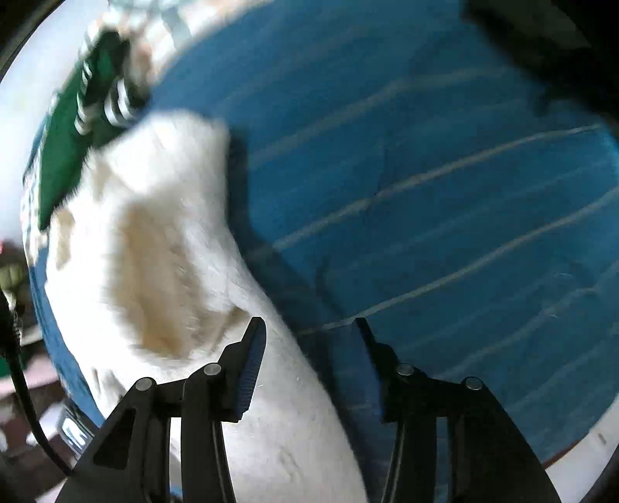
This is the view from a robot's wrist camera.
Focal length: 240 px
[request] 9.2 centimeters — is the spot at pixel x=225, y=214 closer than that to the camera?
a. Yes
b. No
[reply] b
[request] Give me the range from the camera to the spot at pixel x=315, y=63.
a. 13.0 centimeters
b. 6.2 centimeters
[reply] a
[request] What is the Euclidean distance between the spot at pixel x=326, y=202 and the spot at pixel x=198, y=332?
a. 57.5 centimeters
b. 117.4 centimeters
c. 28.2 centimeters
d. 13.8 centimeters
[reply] d
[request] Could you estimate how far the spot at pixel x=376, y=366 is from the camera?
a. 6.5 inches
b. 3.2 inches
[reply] b
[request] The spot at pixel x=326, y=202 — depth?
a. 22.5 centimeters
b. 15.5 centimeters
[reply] b
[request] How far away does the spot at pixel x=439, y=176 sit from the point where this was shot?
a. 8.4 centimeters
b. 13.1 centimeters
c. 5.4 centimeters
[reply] b
